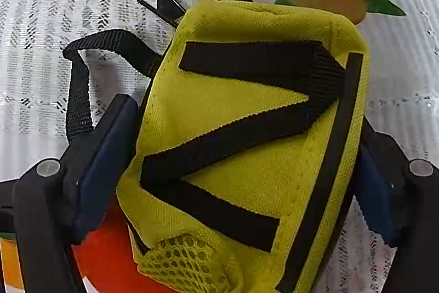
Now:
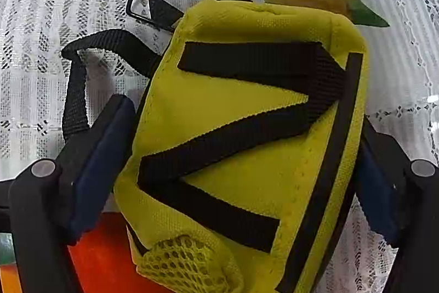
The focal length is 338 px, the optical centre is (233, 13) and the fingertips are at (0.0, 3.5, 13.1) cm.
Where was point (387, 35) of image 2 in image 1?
[403, 24]
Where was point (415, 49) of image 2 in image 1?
[431, 39]
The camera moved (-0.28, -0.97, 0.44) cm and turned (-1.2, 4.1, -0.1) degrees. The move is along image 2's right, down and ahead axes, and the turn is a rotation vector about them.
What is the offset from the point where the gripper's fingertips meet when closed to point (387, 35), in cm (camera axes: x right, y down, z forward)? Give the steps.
Match in image 1: (403, 24)
Lens distortion: significant, but it mostly cancels in the depth
Corrected for the turn = (403, 24) rotated by (1.2, -4.1, 0.1) degrees = (374, 17)
Shift in y = 17 - 35 = -18 px
Pixels from centre = 17 - 13 = 4 px
Depth = (focal length · move down - pixels from centre · move ahead) / shift = (338 · (-0.97) - 4 · 0.44) / (-18) = (-327.86 - 1.76) / (-18) = -329.62 / (-18) = 18.3 cm
Right of the camera ≈ 9.0 cm
Down from the camera ≈ 1.3 cm
Offset = (right, down, depth) - fingertips = (9.0, 1.3, 18.3) - (0.0, 3.5, 13.1) = (9.0, -2.2, 5.2) cm
Between the fingers? no
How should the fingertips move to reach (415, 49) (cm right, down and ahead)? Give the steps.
Match in image 1: (431, 39)
Lens distortion: significant, but it mostly cancels in the depth
Corrected for the turn = (431, 39) rotated by (1.2, -4.1, 0.1) degrees = (399, 31)
Shift in y = 31 - 49 = -18 px
Pixels from centre = 31 - 13 = 18 px
Depth = (focal length · move down - pixels from centre · move ahead) / shift = (338 · (-0.97) - 18 · 0.44) / (-18) = (-327.86 - 7.92) / (-18) = -335.78 / (-18) = 18.7 cm
Right of the camera ≈ 11.3 cm
Down from the camera ≈ 2.2 cm
Offset = (right, down, depth) - fingertips = (11.3, 2.2, 18.7) - (0.0, 3.5, 13.1) = (11.3, -1.3, 5.6) cm
Between the fingers? no
